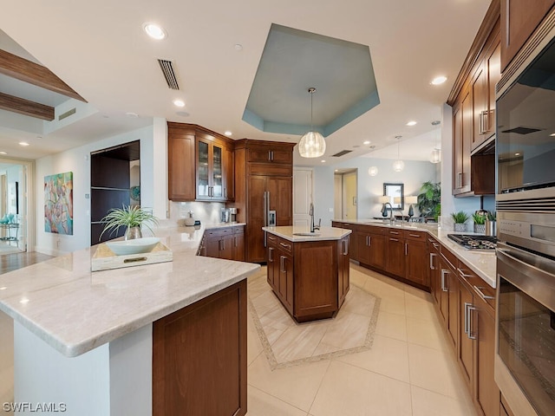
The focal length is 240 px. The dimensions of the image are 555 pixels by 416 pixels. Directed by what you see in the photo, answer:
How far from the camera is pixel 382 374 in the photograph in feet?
5.69

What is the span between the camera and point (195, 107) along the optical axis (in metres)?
3.22

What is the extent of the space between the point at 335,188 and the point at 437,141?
3444 millimetres

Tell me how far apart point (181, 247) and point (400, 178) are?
27.0 feet

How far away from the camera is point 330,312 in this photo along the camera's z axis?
2.61 meters

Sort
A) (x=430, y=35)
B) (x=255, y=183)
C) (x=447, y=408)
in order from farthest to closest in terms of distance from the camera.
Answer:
1. (x=255, y=183)
2. (x=430, y=35)
3. (x=447, y=408)

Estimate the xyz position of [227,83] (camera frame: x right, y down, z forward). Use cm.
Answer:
(-54, -136, 260)

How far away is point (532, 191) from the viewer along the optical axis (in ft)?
2.42

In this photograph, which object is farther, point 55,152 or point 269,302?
point 55,152

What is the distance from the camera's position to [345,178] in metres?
8.73

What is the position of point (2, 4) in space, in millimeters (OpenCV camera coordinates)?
(-1782, -1316, 1540)

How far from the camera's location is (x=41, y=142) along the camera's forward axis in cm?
496

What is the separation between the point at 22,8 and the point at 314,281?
3.09m

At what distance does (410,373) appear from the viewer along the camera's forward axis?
1741 millimetres

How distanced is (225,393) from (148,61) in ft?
8.63

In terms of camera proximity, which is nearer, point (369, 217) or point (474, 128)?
point (474, 128)

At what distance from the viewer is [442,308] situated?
2.26 metres

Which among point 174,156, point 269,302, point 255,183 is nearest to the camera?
point 269,302

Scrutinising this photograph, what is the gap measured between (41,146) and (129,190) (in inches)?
77.5

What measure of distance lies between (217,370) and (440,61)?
2937 mm

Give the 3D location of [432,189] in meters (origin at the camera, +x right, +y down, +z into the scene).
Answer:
(5.30, -0.64, 8.15)

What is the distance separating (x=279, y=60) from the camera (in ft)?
8.84

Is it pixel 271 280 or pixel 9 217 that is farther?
pixel 9 217
